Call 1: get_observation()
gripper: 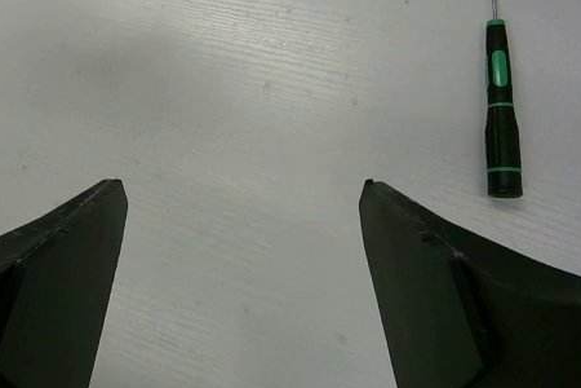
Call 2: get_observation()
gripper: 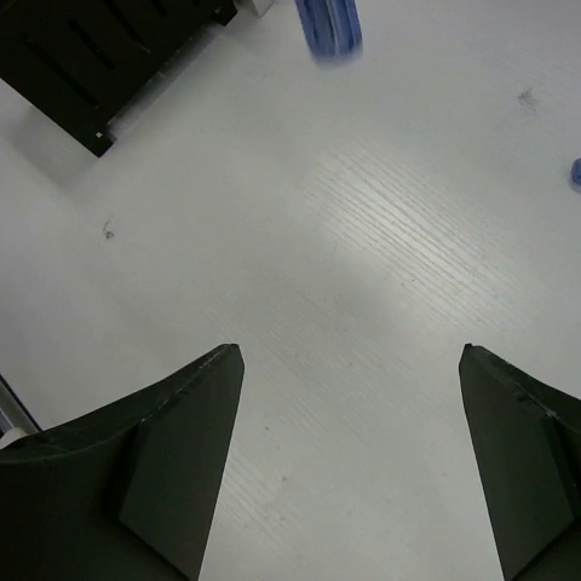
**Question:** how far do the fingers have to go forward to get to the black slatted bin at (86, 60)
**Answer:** 28.6 centimeters

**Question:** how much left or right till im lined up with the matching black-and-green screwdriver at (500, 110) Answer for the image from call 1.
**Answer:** Right by 13.6 centimeters

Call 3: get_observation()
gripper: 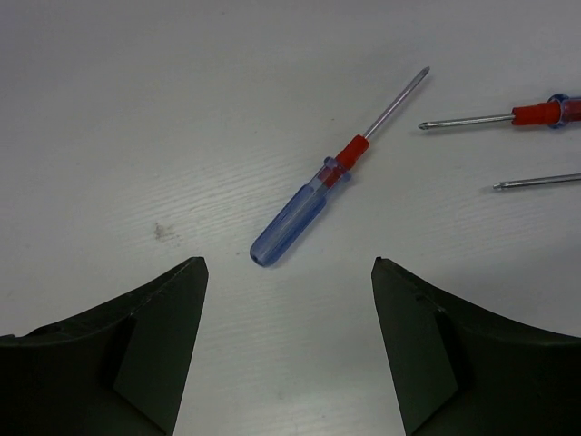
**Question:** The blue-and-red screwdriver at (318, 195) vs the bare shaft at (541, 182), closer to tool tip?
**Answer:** The blue-and-red screwdriver

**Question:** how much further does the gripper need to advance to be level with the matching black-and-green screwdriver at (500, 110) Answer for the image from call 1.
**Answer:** 9.7 centimeters

